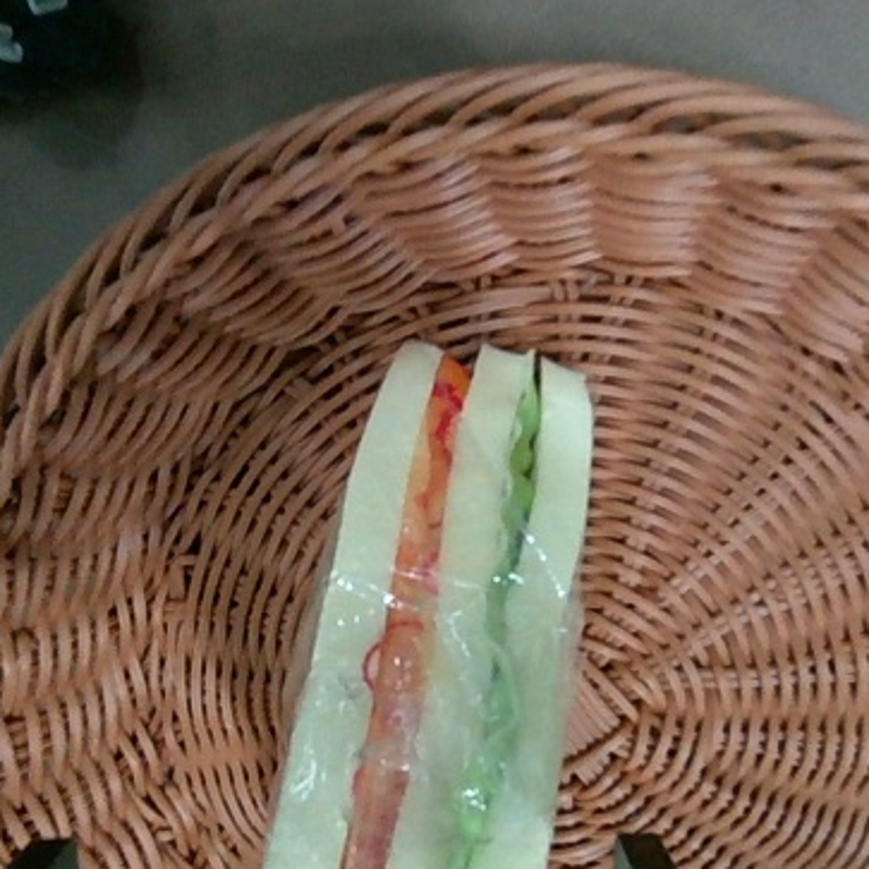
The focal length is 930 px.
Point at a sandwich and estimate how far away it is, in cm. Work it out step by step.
Pixel: (436, 731)
Edges: (303, 683), (564, 733)
Size in pixels = √((564 - 303)² + (733 - 683)²) = 266 px
Actual size ≈ 5.0 cm
Distance = focal length · actual size / size in pixels = 930 · 5.0 / 266 = 17.5 cm
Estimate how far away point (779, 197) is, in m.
0.181
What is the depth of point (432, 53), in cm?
22.1
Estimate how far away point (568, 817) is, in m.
0.245
